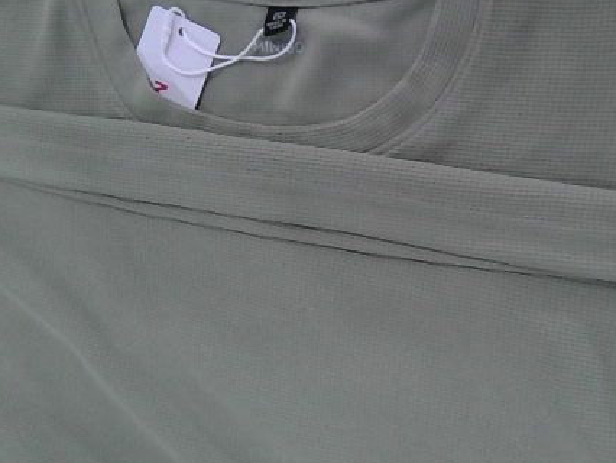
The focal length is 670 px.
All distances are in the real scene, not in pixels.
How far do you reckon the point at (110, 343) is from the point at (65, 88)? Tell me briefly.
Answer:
Roughly 13.2 cm.
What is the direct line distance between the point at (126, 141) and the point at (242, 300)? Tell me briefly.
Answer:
It comes to 9.7 cm.
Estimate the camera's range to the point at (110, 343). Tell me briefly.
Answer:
Estimated at 35.9 cm.
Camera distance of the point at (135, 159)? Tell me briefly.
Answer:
Roughly 33.8 cm.
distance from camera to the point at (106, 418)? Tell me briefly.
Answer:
36.6 cm or so.
